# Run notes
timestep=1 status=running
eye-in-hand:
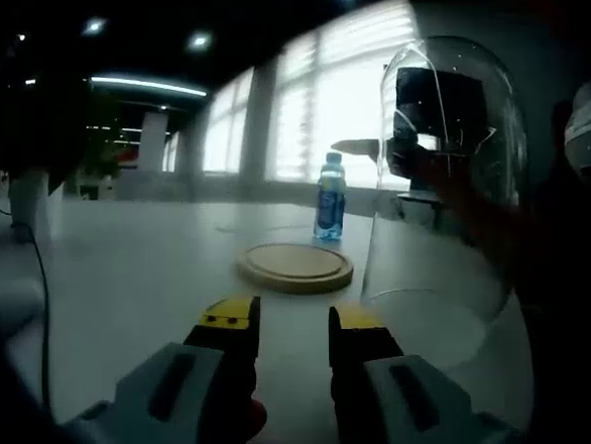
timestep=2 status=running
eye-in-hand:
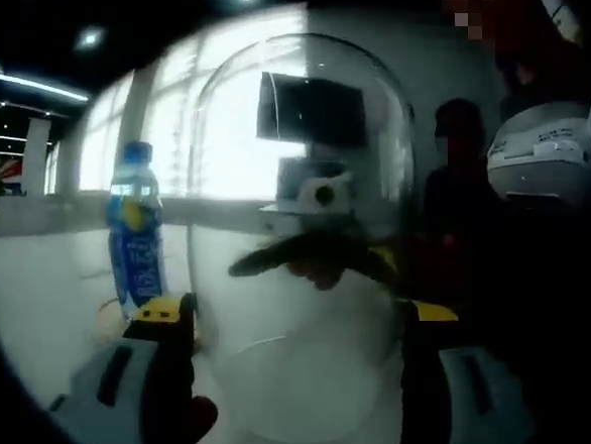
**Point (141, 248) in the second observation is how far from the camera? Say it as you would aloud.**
eighteen centimetres

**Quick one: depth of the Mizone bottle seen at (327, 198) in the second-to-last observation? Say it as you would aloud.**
fifty-one centimetres

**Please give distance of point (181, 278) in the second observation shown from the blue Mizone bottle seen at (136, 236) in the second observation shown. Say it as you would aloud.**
twenty-seven centimetres

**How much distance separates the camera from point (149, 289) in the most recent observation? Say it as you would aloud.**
eighteen centimetres

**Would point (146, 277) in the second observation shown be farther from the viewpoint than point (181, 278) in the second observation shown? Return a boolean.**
false

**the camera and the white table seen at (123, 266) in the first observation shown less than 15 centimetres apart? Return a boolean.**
false

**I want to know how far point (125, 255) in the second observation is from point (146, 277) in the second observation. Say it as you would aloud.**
three centimetres

